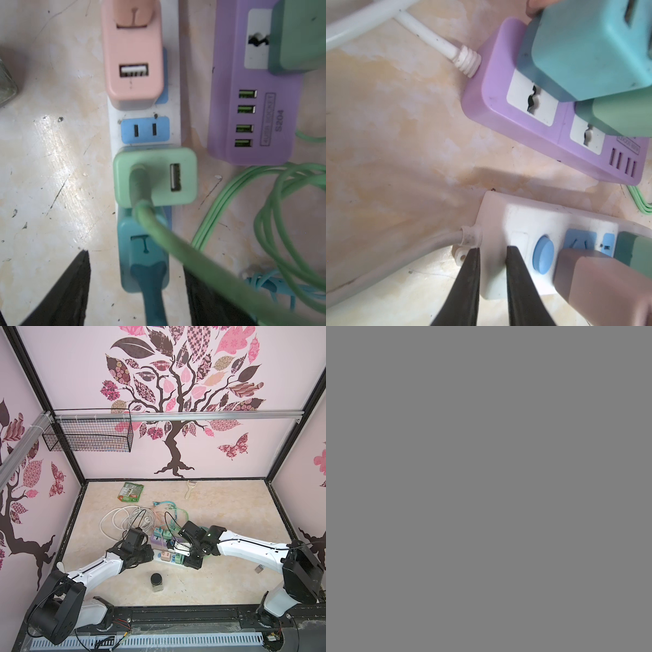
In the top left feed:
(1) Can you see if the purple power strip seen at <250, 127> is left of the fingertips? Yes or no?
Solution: No
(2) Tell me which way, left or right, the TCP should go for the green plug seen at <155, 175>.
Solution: Right
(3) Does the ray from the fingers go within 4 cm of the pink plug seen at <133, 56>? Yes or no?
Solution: No
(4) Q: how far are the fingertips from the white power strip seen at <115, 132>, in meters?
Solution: Roughly 0.074 m
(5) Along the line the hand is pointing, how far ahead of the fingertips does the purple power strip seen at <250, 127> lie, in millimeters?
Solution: Roughly 61 mm
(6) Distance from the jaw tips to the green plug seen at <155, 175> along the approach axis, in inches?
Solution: Roughly 0.4 in
